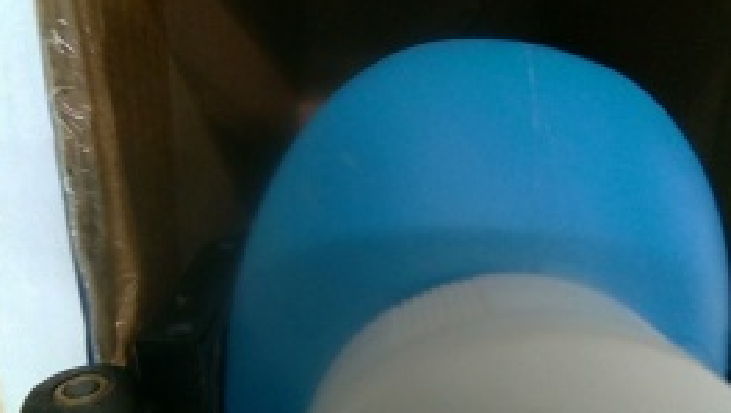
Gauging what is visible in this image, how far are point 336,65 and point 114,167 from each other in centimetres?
17.1

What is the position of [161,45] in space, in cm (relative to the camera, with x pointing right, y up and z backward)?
(-3.0, 2.4, -9.0)

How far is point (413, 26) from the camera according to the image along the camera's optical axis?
0.233 m

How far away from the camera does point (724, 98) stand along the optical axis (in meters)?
0.102

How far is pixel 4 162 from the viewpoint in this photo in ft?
0.828

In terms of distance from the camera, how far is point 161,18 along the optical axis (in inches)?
3.78

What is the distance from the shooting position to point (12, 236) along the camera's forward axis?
0.851 feet

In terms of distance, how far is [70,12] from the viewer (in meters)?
0.073

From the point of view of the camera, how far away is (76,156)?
0.249 feet

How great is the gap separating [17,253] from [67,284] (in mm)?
24

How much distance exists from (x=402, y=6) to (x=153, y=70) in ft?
0.532

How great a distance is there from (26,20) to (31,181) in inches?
2.53

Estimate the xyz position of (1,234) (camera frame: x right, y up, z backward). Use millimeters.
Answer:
(-157, -12, -260)

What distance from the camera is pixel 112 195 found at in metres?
0.075

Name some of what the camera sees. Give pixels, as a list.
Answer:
- blue bottle (480, 209)
- open cardboard box (131, 126)
